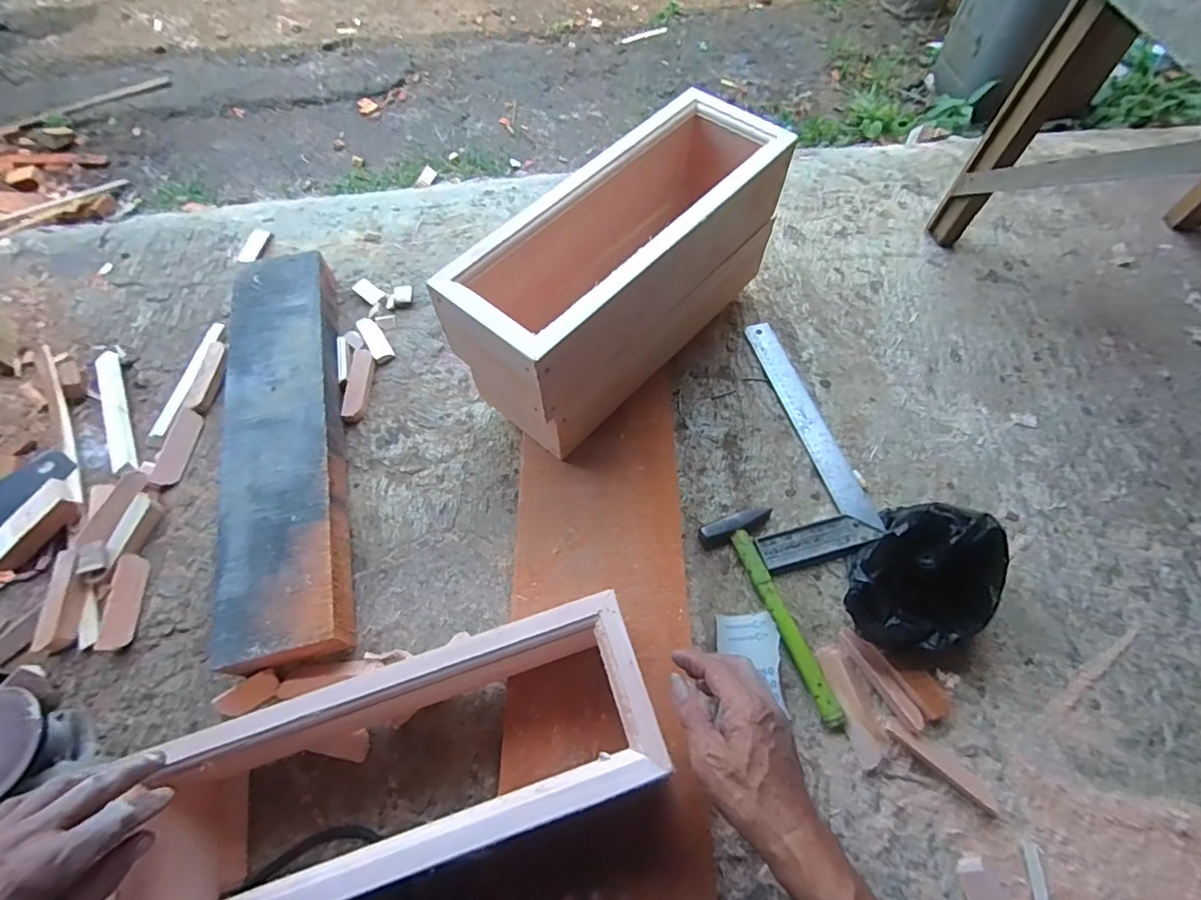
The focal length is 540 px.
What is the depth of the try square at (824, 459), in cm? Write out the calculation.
Edge pixels: (747, 326), (868, 543)
True size across the view ~ 33.1 cm
Size in the image = sqrt((868 - 747)**2 + (543 - 326)**2) = 248 px
Depth = focal length * true size / size in the image = 540 * 33.1 / 248 = 72.1 cm
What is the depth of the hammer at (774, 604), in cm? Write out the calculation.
Edge pixels: (752, 508), (833, 732)
True size across the view ~ 26.4 cm
Size in the image = sqrt((833 - 752)**2 + (732 - 508)**2) = 238 px
Depth = focal length * true size / size in the image = 540 * 26.4 / 238 = 59.9 cm
